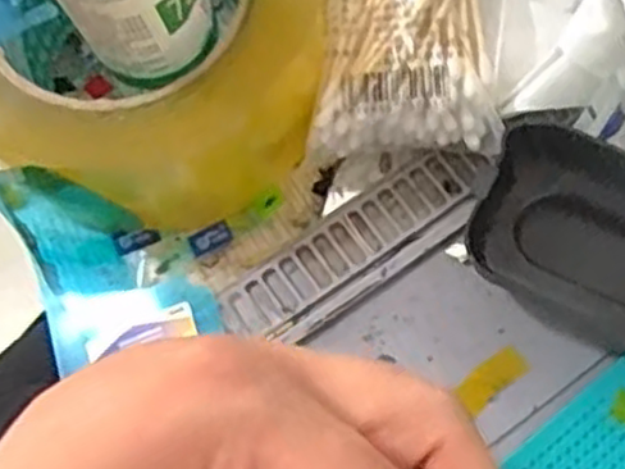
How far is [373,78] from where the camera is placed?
284mm

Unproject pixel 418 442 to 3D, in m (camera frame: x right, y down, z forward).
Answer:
(0.023, 0.045, 0.185)

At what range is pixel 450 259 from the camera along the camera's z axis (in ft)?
0.927

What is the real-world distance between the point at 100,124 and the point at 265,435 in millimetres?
141

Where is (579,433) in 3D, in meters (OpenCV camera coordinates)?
(0.080, 0.059, 0.251)

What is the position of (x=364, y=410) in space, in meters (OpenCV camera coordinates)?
(0.011, 0.037, 0.186)

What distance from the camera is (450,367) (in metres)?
0.271

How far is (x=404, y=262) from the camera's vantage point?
28.3cm

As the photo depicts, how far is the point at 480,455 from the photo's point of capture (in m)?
0.184

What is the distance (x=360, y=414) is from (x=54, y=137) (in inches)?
5.57

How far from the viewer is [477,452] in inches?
7.27

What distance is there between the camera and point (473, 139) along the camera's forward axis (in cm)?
28.8

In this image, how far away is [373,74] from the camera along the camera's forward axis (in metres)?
0.284

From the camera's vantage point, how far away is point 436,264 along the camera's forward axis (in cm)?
28.3
